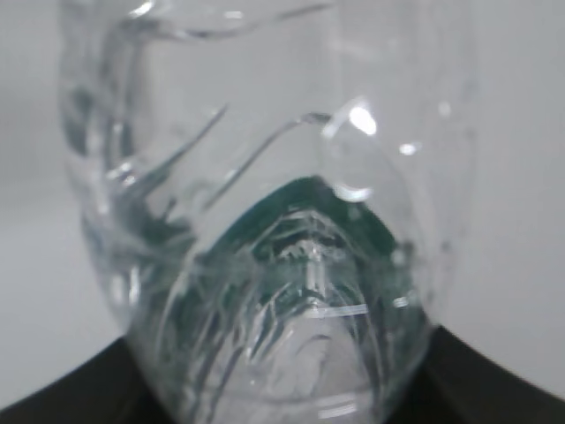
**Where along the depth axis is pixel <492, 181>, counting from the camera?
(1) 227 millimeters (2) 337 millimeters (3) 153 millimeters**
(2) 337 millimeters

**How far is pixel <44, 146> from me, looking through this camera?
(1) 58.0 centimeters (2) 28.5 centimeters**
(2) 28.5 centimeters

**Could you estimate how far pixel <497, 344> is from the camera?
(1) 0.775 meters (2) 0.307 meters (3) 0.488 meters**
(2) 0.307 meters

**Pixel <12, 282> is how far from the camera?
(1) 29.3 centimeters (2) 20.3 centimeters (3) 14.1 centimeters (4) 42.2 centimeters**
(1) 29.3 centimeters

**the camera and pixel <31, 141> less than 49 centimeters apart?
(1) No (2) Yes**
(2) Yes

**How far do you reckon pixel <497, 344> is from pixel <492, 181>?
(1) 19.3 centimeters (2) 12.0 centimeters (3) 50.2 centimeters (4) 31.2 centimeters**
(2) 12.0 centimeters

